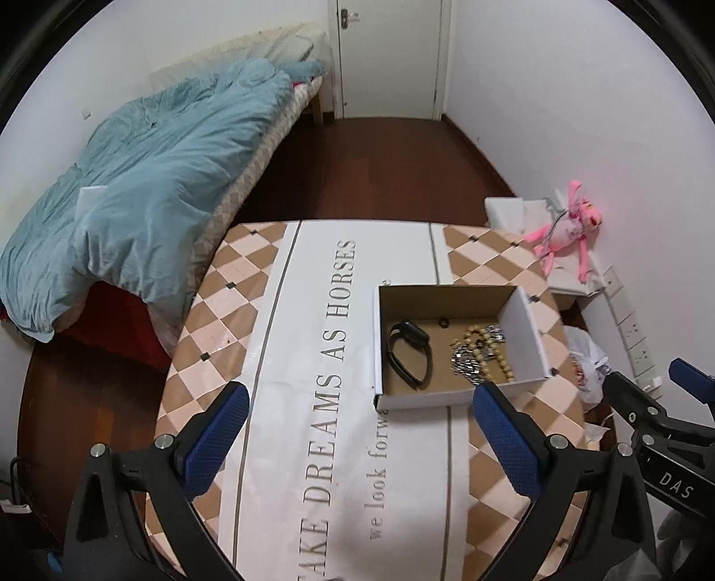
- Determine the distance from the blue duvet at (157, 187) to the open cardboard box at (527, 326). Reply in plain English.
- The distance separating the blue duvet at (157, 187) and the open cardboard box at (527, 326) is roughly 58.8 cm.
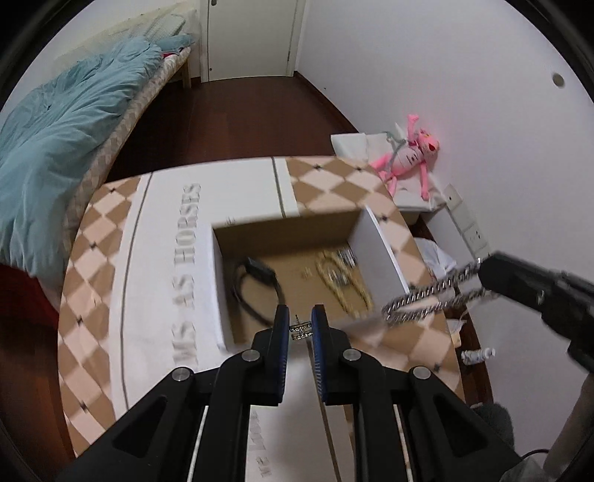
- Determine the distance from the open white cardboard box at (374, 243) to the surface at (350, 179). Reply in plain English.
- The distance separating the open white cardboard box at (374, 243) and the surface at (350, 179) is roughly 18.0 cm.
